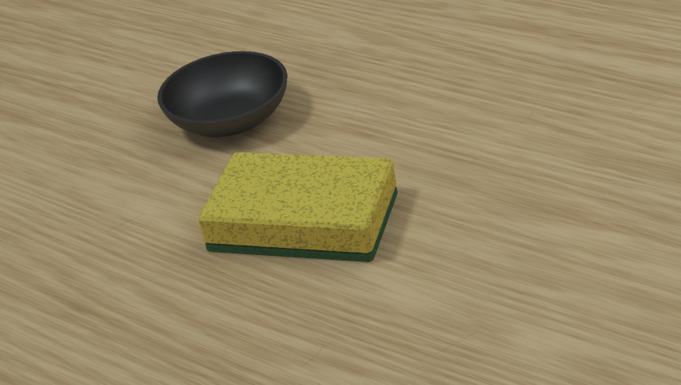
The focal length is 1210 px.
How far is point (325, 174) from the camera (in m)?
0.728
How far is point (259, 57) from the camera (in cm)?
85.4
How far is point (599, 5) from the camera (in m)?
0.896
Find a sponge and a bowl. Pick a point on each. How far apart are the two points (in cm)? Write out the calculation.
Sponge: pixel (300, 206), depth ≈ 70.6 cm
Bowl: pixel (223, 93), depth ≈ 86.2 cm
Gap in the image plane ≈ 9.9 cm
Depth gap = 86.2 - 70.6 = 15.6 cm
Distance = sqrt(gap in the image plane^2 + depth gap^2) = sqrt(9.9^2 + 15.6^2) = 18.5 cm
